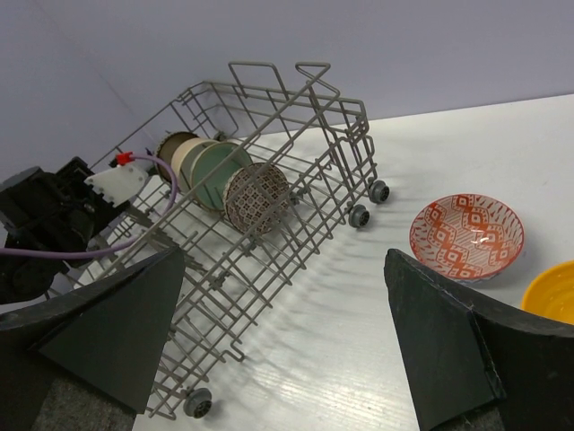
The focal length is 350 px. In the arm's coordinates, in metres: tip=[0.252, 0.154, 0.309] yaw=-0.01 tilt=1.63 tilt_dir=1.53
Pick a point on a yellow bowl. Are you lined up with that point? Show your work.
Yellow bowl: at (549, 296)
Where the gripper would land if lowered straight down: (416, 425)
Error right in the image ≈ 0.148 m
Error up in the image ≈ 0.076 m
Image right, in the arm's axes = (cos(yaw), sin(yaw)) = (cos(-0.01), sin(-0.01)) = (1.000, -0.010)
Image up, in the arm's axes = (-sin(yaw), cos(yaw)) = (0.010, 1.000)
Move = error right · image right + error up · image up = 0.148 · (1.000, -0.010) + 0.076 · (0.010, 1.000) = (0.149, 0.075) m
Goal = tip + move = (0.252, 0.154) + (0.149, 0.075) = (0.401, 0.229) m
Length of the move = √(0.149² + 0.075²) = 0.167 m
Lined up (within 0.02 m)? 0.167 ≥ 0.02, so no
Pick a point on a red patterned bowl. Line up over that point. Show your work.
Red patterned bowl: at (467, 237)
Where the gripper would land if lowered straight down: (416, 425)
Error right in the image ≈ 0.111 m
Error up in the image ≈ 0.194 m
Image right, in the arm's axes = (cos(yaw), sin(yaw)) = (cos(-0.01), sin(-0.01)) = (1.000, -0.010)
Image up, in the arm's axes = (-sin(yaw), cos(yaw)) = (0.010, 1.000)
Move = error right · image right + error up · image up = 0.111 · (1.000, -0.010) + 0.194 · (0.010, 1.000) = (0.113, 0.193) m
Goal = tip + move = (0.252, 0.154) + (0.113, 0.193) = (0.365, 0.347) m
Length of the move = √(0.113² + 0.193²) = 0.224 m
Lined up before the move (within 0.02 m)? 0.224 ≥ 0.02, so no
